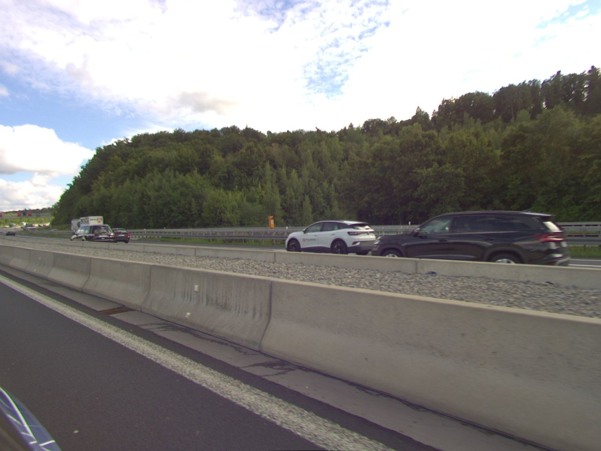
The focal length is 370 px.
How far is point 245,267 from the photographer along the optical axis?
25.1 ft

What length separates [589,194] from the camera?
125 feet

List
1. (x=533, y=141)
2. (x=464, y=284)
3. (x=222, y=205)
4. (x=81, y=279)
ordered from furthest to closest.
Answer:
1. (x=222, y=205)
2. (x=533, y=141)
3. (x=81, y=279)
4. (x=464, y=284)

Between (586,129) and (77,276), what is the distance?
49054mm

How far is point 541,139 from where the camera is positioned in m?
40.5

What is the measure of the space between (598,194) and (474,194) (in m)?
14.1

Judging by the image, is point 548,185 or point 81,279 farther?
point 548,185

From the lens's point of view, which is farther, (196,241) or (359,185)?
(359,185)

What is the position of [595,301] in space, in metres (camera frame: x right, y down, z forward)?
(2.93, 0.73, 3.61)

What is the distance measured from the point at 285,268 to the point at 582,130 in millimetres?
46110

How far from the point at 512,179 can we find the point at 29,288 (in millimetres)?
46923

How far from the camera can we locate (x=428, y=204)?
47.6 metres

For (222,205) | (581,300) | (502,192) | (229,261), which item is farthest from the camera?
(222,205)

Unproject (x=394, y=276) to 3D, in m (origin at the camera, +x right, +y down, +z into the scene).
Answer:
(1.44, 0.75, 5.63)

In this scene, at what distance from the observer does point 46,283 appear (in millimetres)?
11630

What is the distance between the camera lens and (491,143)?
47.8 m

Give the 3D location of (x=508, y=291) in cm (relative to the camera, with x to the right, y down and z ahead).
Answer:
(242, 75, 427)

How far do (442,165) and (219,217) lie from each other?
149 feet

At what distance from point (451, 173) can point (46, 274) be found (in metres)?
39.1

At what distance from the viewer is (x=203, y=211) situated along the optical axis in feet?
261

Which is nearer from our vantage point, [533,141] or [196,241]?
[196,241]

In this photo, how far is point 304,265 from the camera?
7445mm

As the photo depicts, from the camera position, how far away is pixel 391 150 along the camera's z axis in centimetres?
4704
